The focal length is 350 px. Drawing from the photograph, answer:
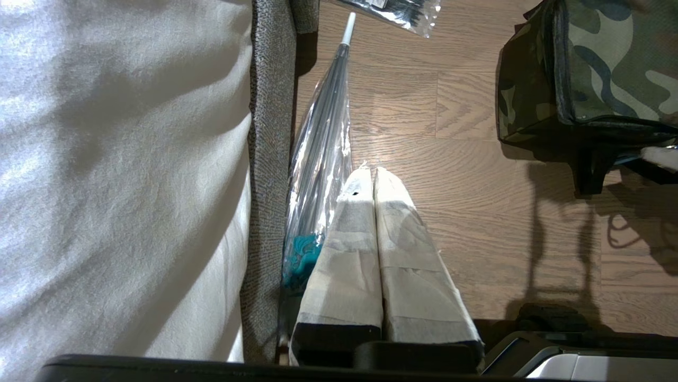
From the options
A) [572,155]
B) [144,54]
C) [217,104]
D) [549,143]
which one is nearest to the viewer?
[144,54]

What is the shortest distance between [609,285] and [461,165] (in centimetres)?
34.5

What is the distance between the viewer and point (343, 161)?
624mm

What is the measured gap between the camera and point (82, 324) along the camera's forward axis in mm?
130

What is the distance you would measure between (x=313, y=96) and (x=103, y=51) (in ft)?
1.808

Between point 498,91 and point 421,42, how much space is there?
0.568 feet

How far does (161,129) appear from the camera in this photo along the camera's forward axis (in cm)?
16.8

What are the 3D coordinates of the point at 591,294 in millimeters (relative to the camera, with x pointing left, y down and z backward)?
(-458, 179, -617)

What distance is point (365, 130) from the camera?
647 mm

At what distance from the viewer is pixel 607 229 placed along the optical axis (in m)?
0.627

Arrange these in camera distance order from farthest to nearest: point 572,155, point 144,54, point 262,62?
point 572,155, point 262,62, point 144,54

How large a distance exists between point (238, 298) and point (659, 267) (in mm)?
755

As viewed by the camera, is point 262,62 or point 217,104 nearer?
point 217,104

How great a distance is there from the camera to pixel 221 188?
230 mm

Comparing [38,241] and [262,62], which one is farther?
[262,62]

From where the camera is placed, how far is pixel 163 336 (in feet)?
0.577

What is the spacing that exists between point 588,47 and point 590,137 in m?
0.127

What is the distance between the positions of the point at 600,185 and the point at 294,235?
0.527m

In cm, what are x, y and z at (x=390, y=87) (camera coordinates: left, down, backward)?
(-9.8, -20.5, -65.4)

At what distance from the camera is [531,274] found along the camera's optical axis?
2.035 feet

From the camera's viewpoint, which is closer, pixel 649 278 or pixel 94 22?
pixel 94 22

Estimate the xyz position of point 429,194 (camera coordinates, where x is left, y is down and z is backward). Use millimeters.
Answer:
(-167, -1, -634)

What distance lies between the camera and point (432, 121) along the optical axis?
2.123ft
